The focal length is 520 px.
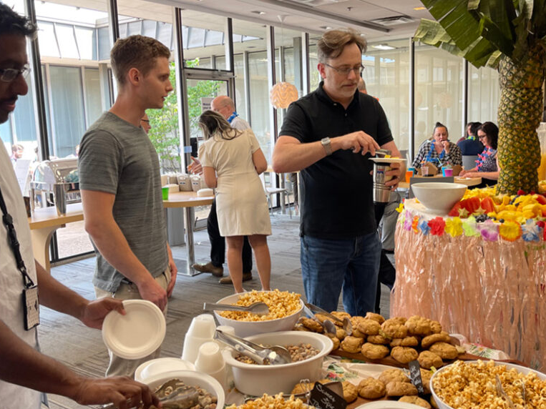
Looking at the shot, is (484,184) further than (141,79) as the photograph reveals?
Yes

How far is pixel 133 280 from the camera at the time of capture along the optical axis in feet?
5.97

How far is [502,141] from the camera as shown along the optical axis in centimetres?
201

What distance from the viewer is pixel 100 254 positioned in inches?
75.6

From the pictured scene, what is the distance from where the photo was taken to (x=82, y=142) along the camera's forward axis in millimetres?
1812

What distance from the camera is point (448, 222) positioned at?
1790 mm

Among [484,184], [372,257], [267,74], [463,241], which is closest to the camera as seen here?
[463,241]

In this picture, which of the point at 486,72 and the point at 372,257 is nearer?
the point at 372,257

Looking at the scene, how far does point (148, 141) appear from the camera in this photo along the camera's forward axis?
198cm

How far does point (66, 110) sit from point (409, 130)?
6705 millimetres

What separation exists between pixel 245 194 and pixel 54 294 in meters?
2.84

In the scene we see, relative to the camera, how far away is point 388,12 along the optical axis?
26.7 feet

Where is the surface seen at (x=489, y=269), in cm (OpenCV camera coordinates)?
(73, 22, 173)

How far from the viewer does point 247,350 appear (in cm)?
118

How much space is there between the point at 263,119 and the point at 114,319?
8.04 meters

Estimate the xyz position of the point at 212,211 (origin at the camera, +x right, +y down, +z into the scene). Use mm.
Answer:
(-607, 69, 5349)

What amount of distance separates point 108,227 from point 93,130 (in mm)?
332

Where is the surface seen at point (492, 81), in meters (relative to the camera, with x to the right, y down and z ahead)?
(4.24, -2.37, 9.92)

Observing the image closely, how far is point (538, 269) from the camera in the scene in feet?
5.46

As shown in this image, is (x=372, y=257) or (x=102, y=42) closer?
(x=372, y=257)

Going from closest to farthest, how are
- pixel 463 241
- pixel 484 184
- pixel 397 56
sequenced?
pixel 463 241 < pixel 484 184 < pixel 397 56

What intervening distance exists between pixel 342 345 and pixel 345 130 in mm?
1102

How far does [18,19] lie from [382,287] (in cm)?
416
